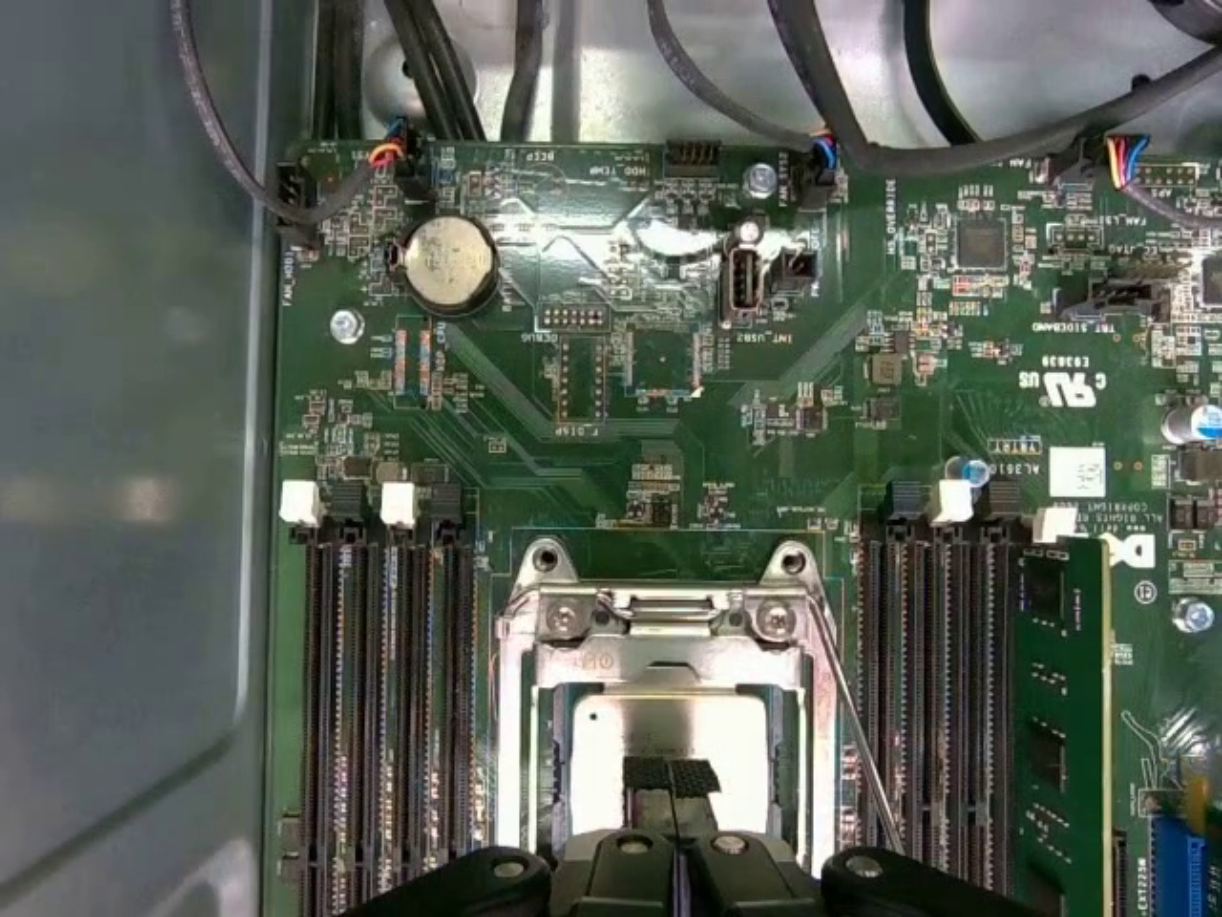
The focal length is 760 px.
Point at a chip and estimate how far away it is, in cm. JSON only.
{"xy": [978, 237], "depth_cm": 17.5}
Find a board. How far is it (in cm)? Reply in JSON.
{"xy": [625, 419], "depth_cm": 17.3}
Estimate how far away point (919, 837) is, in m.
0.17
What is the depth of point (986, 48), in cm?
18.9
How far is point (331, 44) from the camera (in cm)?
18.8
